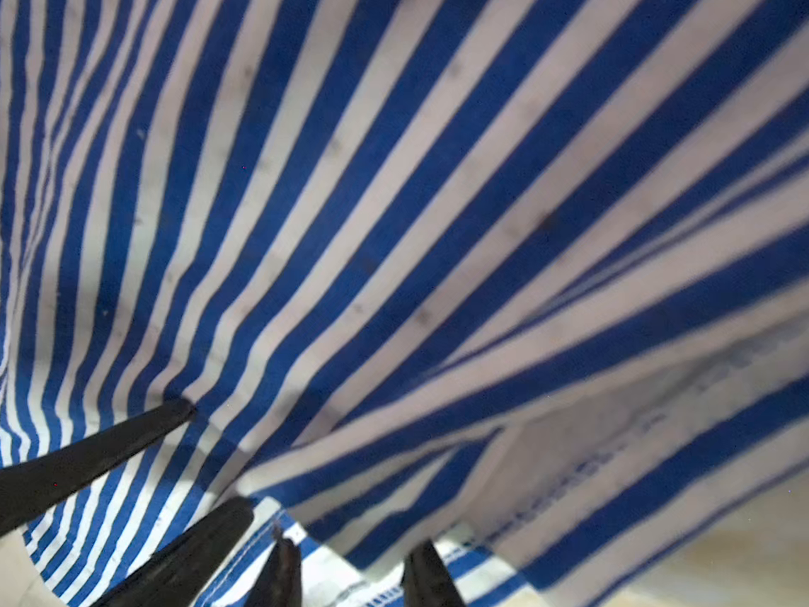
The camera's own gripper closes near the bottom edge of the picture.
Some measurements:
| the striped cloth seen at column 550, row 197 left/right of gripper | right |
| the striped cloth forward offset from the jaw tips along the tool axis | 5 mm |
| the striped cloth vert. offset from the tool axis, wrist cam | 69 mm up |
